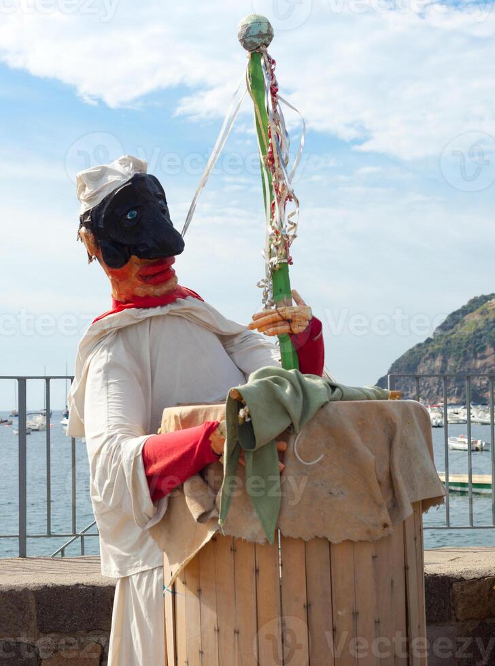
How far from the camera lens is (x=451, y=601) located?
12.3 feet

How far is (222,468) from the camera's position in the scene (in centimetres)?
224

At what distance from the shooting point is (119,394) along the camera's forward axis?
8.77 ft

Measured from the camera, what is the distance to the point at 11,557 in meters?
4.55

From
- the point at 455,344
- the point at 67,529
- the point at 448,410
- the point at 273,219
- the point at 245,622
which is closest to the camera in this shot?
the point at 245,622

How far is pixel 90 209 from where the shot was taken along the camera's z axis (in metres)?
2.92

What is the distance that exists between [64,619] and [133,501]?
1726 millimetres

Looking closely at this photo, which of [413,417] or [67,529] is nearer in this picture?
[413,417]

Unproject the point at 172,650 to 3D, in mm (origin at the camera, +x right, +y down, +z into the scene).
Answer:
(-236, 998, 2354)

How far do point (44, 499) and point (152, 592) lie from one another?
51.3 feet

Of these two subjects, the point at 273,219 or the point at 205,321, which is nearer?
the point at 273,219

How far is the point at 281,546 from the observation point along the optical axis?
215 cm

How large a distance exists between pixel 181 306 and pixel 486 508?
4849 millimetres

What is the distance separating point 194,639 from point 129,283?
1.35m

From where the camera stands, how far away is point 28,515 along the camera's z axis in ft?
43.3

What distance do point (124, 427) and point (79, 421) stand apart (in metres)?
0.46

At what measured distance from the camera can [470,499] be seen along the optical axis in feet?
16.6

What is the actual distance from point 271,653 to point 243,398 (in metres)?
0.74

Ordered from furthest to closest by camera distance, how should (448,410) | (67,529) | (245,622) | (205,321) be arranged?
(67,529)
(448,410)
(205,321)
(245,622)

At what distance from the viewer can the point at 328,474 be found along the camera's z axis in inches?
85.4

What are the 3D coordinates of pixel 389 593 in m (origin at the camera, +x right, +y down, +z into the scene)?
(0.42, 0.77, 2.22)

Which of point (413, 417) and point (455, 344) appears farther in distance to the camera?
point (455, 344)

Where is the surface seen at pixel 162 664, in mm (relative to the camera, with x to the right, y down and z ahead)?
(-277, 1078, 2428)
